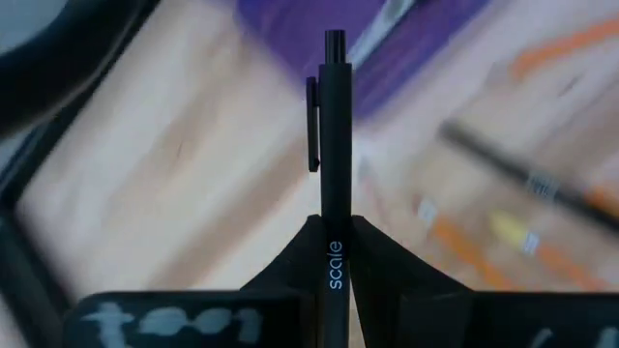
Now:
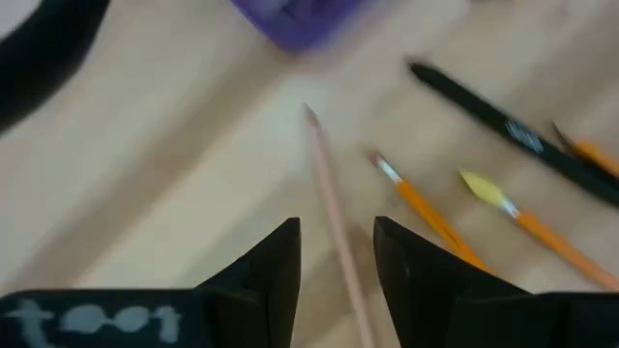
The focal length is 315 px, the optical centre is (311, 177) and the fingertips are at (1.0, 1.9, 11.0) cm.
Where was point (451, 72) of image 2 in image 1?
[479, 131]
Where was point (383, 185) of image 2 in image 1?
[424, 221]
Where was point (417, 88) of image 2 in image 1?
[451, 145]
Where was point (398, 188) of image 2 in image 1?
[435, 223]
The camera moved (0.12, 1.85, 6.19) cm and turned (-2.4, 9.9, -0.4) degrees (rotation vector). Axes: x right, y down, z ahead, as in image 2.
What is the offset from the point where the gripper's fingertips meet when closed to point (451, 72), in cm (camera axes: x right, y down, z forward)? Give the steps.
Same point in image 1: (479, 131)
Lens distortion: small
Corrected for the turn = (479, 131) rotated by (2.4, -9.9, 0.4) degrees = (416, 122)
Shift in y = 122 − 72 = 50 px
Pixels from centre = 122 − 177 = -55 px
Depth = (focal length × move down − pixels from centre × move ahead) ÷ shift = (315 × 1.85 − (-55) × 6.19) ÷ 50 = (582.75 − (-340.45)) ÷ 50 = 923.2 ÷ 50 = 18.5 cm
Right of the camera = (x − centre x) × depth ÷ focal length = (451 − 311) × 18.5 ÷ 315 = 8.2 cm
Down from the camera = (y − centre y) × depth ÷ focal length = (72 − 177) × 18.5 ÷ 315 = -6.2 cm
Offset = (right, down, depth) − fingertips = (8.2, -6.2, 18.5) − (1.0, 1.9, 11.0) = (7.2, -8.1, 7.5) cm
Would the fingertips close on that exact spot? no
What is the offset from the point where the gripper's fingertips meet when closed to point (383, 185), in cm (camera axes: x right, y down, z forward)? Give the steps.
Same point in image 1: (424, 221)
Lens distortion: small
Corrected for the turn = (424, 221) rotated by (2.4, -9.9, 0.4) degrees = (365, 206)
Shift in y = 206 − 185 = 21 px
Pixels from centre = 206 − 177 = 29 px
Depth = (focal length × move down − pixels from centre × move ahead) ÷ shift = (315 × 1.85 − 29 × 6.19) ÷ 21 = (582.75 − 179.51) ÷ 21 = 403.24 ÷ 21 = 19.2 cm
Right of the camera = (x − centre x) × depth ÷ focal length = (383 − 311) × 19.2 ÷ 315 = 4.4 cm
Down from the camera = (y − centre y) × depth ÷ focal length = (185 − 177) × 19.2 ÷ 315 = 0.5 cm
Offset = (right, down, depth) − fingertips = (4.4, 0.5, 19.2) − (1.0, 1.9, 11.0) = (3.4, -1.4, 8.2) cm
Would the fingertips close on that exact spot? no
